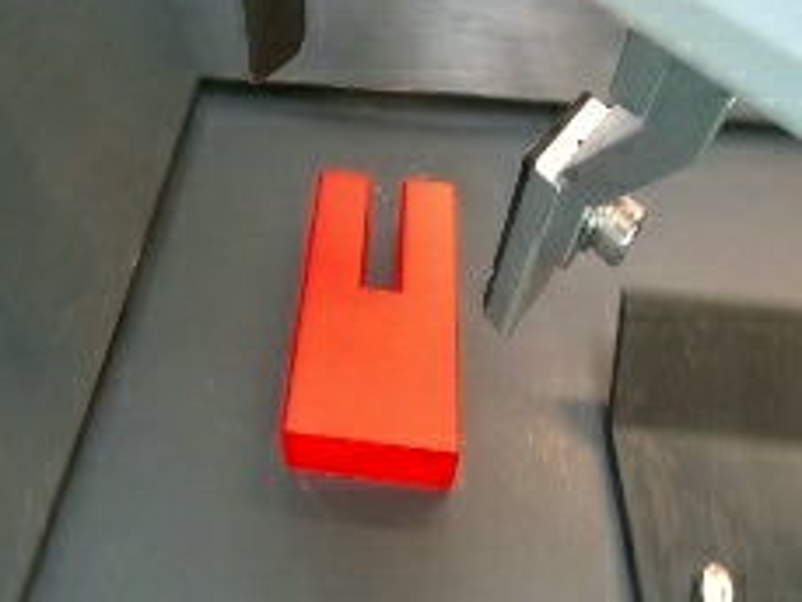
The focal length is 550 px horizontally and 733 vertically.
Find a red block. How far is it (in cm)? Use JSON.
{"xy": [372, 383], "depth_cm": 20.1}
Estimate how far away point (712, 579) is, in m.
0.18
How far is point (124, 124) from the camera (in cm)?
26.3
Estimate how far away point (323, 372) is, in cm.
20.3
